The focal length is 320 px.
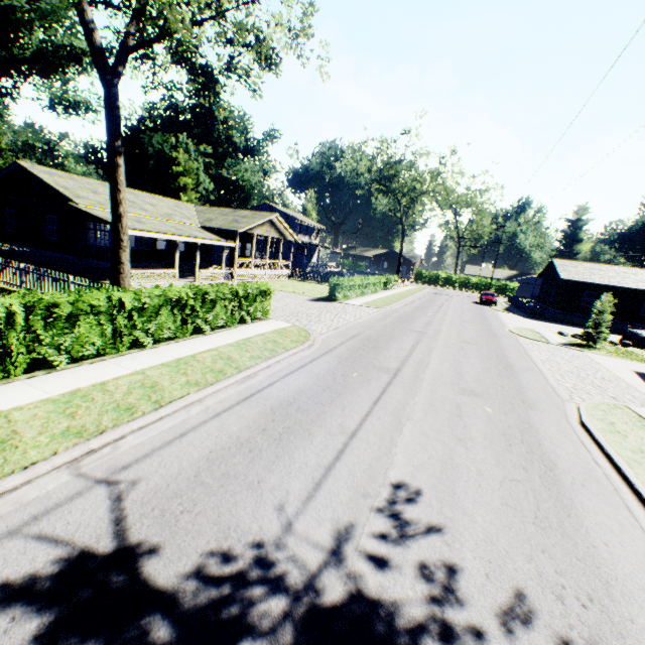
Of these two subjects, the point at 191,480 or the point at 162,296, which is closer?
the point at 191,480

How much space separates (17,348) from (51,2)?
165 ft

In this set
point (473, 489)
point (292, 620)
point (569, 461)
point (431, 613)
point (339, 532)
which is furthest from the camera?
point (569, 461)

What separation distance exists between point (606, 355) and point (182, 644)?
24.8 meters

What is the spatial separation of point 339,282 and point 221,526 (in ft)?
71.9

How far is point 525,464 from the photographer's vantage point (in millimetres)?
6645

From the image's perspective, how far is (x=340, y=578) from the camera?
3738 millimetres

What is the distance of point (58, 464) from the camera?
4812mm

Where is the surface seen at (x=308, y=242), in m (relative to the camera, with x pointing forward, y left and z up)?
(53.34, 2.25, 13.25)

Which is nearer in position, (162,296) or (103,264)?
(162,296)

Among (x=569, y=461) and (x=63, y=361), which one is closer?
(x=569, y=461)

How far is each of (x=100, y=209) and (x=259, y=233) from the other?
513 inches

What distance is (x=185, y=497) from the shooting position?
4.59 metres

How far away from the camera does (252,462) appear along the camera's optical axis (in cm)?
552

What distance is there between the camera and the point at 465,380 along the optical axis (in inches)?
443

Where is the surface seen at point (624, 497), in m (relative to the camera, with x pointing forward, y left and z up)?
(6.04, -5.65, -3.27)

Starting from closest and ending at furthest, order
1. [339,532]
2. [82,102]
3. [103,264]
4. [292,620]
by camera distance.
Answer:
[292,620] < [339,532] < [103,264] < [82,102]

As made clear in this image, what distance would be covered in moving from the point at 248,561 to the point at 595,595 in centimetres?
429

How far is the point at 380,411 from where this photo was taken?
8.03 metres

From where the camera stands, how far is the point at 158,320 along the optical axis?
10.0 m

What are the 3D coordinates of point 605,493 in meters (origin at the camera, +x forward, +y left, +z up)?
(6.07, -5.32, -3.22)

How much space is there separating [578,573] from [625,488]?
3280 millimetres

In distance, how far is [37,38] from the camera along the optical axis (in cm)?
3628
